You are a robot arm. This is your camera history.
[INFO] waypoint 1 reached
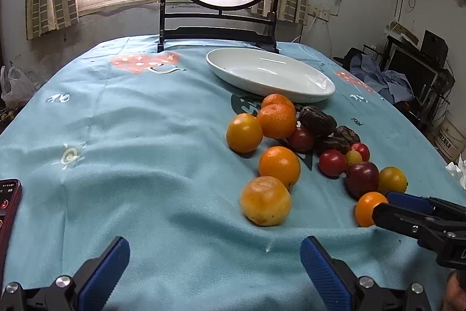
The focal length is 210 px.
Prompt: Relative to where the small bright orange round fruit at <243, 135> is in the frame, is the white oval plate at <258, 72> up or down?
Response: up

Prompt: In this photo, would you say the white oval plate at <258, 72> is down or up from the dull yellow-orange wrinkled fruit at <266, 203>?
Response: up

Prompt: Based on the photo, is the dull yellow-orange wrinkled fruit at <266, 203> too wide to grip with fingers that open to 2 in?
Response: no

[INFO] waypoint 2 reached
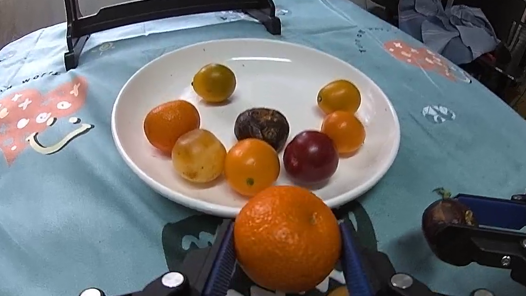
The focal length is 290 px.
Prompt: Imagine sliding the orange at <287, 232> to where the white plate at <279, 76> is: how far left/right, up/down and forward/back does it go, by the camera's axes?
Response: left: 0.3 in, up: 4.7 in, forward: 9.0 in

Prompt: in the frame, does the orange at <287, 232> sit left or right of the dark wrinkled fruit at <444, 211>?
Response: left

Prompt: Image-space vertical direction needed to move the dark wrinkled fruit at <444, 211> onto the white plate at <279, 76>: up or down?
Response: up

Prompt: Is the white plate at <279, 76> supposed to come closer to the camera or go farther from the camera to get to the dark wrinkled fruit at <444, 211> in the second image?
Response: closer

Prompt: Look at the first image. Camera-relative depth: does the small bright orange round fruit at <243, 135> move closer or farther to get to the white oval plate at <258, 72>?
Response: farther

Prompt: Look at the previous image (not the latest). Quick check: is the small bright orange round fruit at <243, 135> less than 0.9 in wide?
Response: no

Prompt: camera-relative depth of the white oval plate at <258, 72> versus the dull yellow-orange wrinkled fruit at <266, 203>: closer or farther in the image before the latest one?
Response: farther

